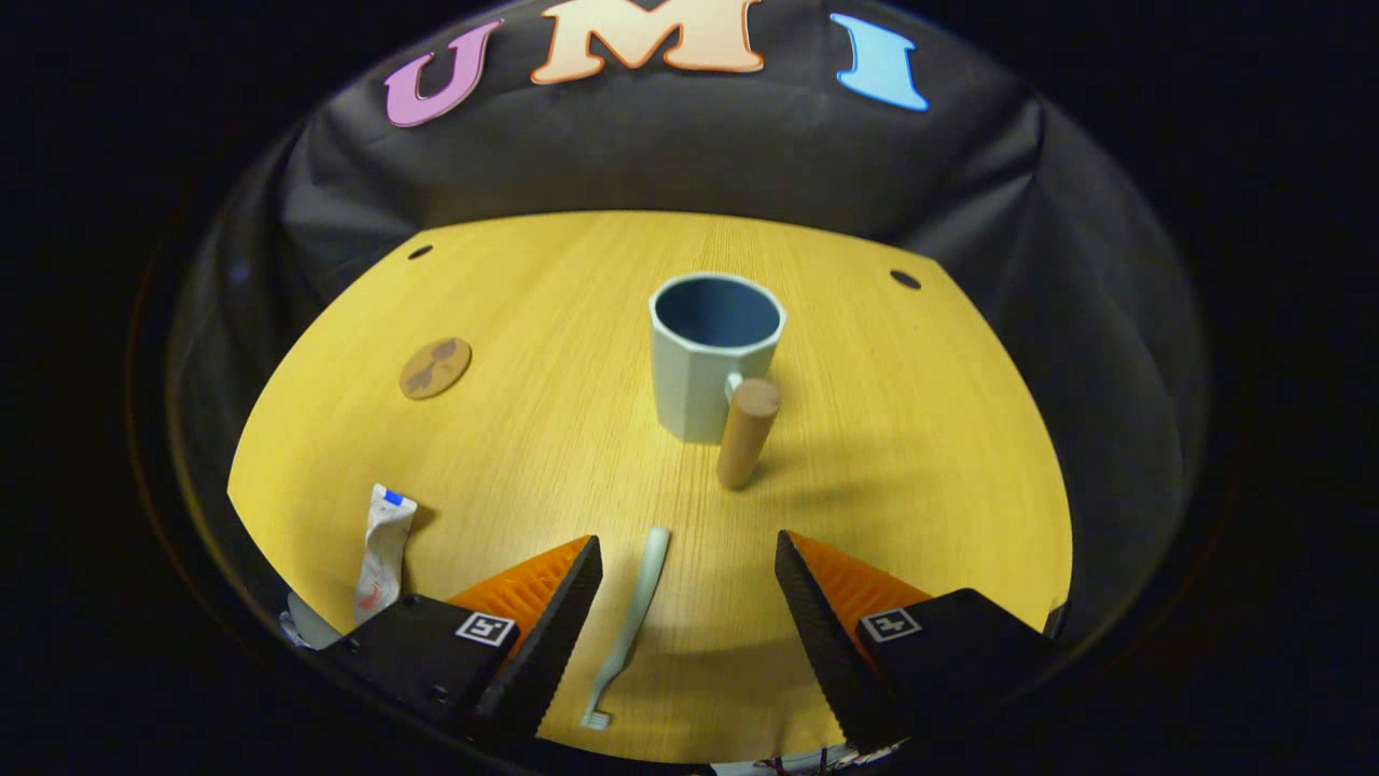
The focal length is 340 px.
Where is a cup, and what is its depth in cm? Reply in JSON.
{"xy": [712, 356], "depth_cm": 17.3}
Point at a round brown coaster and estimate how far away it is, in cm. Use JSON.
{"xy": [436, 366], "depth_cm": 27.9}
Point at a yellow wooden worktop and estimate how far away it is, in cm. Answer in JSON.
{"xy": [539, 431], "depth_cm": 24.8}
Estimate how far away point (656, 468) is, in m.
0.235
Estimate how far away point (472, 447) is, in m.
0.232
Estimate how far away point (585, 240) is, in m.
0.457
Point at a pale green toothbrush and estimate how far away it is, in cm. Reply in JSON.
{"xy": [628, 625], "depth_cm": 15.7}
